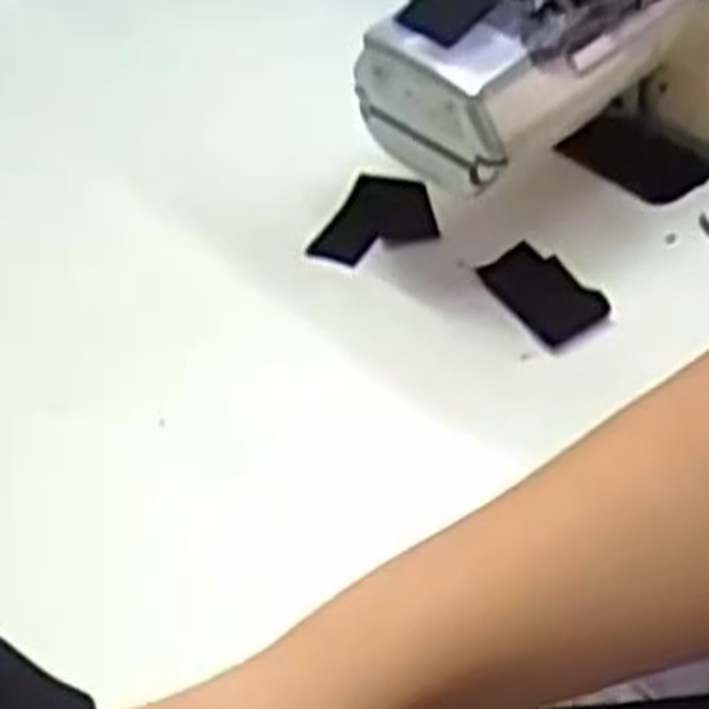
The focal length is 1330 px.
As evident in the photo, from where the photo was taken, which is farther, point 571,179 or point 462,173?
point 571,179

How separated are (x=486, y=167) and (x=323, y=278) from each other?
126mm

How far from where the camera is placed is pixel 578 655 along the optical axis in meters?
0.403

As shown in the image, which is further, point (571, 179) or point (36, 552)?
point (36, 552)

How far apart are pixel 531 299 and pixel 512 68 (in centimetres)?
11.1

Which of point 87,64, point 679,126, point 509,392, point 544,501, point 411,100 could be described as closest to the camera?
point 544,501

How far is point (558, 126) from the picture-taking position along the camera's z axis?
56.7 cm

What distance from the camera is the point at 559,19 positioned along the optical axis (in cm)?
55.1

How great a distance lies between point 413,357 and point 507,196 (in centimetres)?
8.9

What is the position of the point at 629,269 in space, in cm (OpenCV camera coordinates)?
(12.8, -3.9, 61.6)

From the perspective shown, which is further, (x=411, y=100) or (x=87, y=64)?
(x=87, y=64)

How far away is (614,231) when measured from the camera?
63.2cm

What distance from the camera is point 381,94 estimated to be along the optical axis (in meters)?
0.571

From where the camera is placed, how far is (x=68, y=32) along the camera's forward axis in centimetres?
94.8

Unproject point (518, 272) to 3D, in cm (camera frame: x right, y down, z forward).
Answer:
(7.7, -3.8, 62.3)

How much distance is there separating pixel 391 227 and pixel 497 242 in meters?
0.053

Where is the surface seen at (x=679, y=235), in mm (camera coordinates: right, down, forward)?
(153, -56, 624)

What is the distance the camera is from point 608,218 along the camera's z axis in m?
0.635

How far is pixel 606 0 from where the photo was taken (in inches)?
21.71

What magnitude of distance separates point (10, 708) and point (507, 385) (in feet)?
0.854

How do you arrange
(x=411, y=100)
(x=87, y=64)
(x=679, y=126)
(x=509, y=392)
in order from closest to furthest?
(x=411, y=100), (x=509, y=392), (x=679, y=126), (x=87, y=64)

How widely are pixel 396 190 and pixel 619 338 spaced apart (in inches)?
5.52

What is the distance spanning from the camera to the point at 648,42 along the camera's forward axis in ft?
1.884
